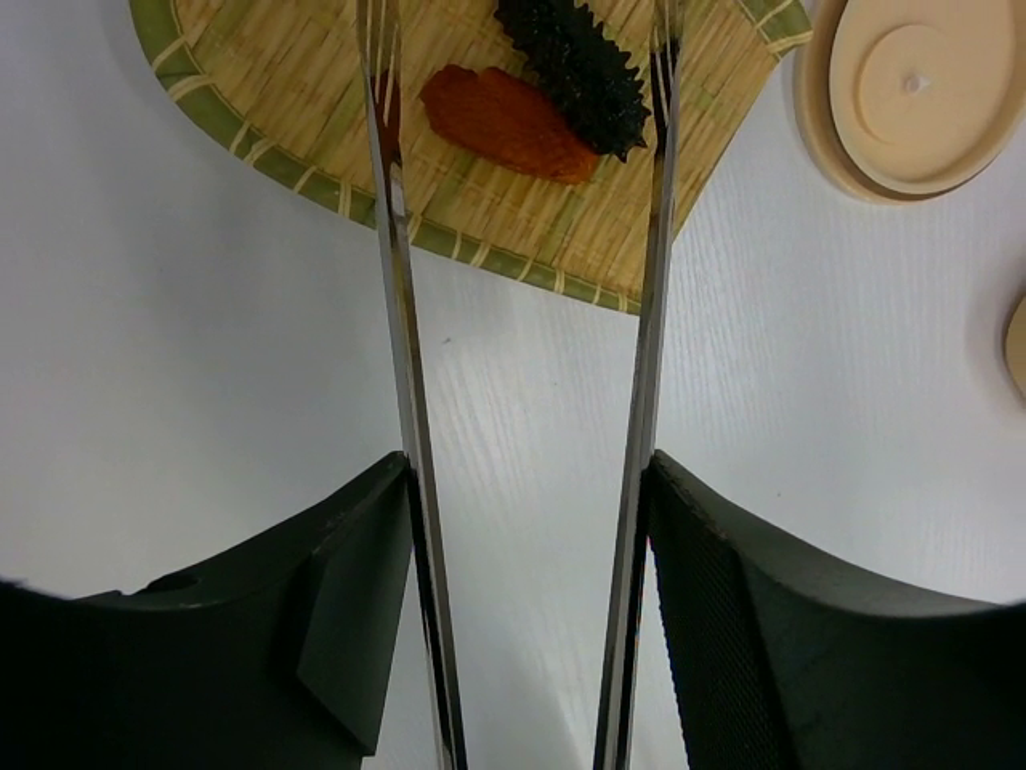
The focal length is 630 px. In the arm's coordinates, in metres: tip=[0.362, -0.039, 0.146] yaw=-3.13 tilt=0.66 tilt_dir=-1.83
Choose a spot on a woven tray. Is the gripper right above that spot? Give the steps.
Woven tray: at (262, 72)
Spot straight below the gripper: (468, 361)
Gap right in the picture ≈ -0.070 m
Gap up in the picture ≈ 0.108 m
Picture right, in the arm's axes = (cos(yaw), sin(yaw)) = (cos(-3.13), sin(-3.13)) = (-1.000, -0.012)
Picture up, in the arm's axes = (-sin(yaw), cos(yaw)) = (0.012, -1.000)
Move = gap right × picture right + gap up × picture up = -0.070 × (-1.000, -0.012) + 0.108 × (0.012, -1.000) = (0.071, -0.107) m
New position = tip + move = (0.362, -0.039) + (0.071, -0.107) = (0.433, -0.146) m
Length of the move = √(0.071² + (-0.107)²) = 0.128 m
Lined up (within 0.02 m)? 0.128 ≥ 0.02, so no
